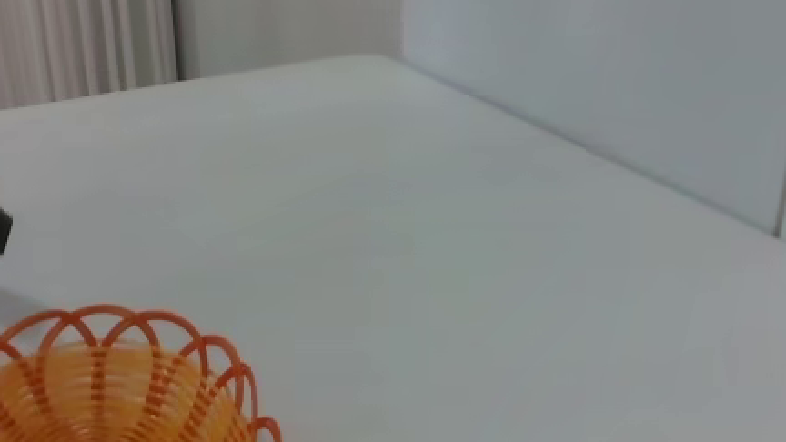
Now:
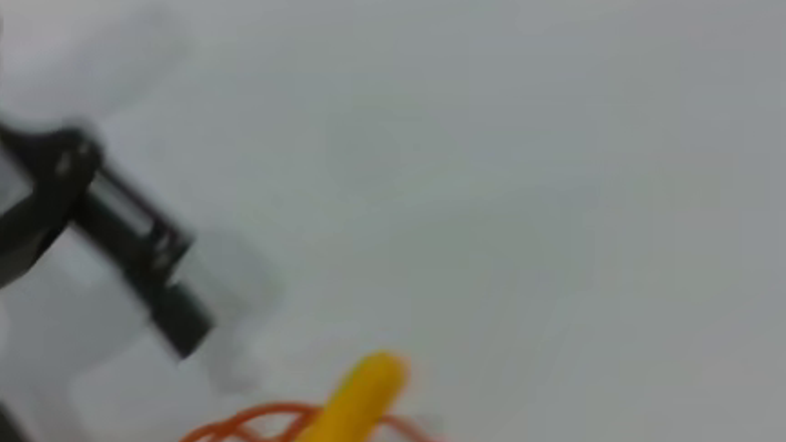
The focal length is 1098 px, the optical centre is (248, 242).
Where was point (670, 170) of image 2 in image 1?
[359, 239]
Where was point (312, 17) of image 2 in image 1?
[118, 177]
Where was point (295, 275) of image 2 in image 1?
[95, 295]
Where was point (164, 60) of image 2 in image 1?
[5, 198]
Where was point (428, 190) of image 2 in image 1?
[195, 252]
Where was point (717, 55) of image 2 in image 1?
[394, 190]
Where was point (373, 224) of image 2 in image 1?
[155, 269]
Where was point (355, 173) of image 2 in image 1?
[144, 246]
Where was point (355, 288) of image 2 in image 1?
[139, 298]
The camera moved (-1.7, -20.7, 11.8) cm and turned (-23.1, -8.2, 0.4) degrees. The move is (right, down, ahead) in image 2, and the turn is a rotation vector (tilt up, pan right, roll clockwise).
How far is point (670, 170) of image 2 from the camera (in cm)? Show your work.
Match in image 1: (359, 239)
Lens distortion: small
Corrected for the turn = (359, 239) rotated by (23.1, 8.2, -0.4) degrees = (539, -239)
Disparity in y = -239 - 170 = -409 px
Pixels from centre = -239 - 242 = -481 px
Depth = (focal length · move down - pixels from centre · move ahead) / disparity = (1098 · (-20.7) - (-481) · 11.8) / (-409) = (-22728.6 - (-5675.8)) / (-409) = -17052.8 / (-409) = 41.7 cm
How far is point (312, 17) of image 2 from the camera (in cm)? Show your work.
Match in image 1: (118, 177)
Lens distortion: small
Corrected for the turn = (118, 177) rotated by (23.1, 8.2, -0.4) degrees = (270, -303)
Disparity in y = -303 - 17 = -320 px
Pixels from centre = -303 - 242 = -545 px
Depth = (focal length · move down - pixels from centre · move ahead) / disparity = (1098 · (-20.7) - (-545) · 11.8) / (-320) = (-22728.6 - (-6431)) / (-320) = -16297.6 / (-320) = 50.9 cm
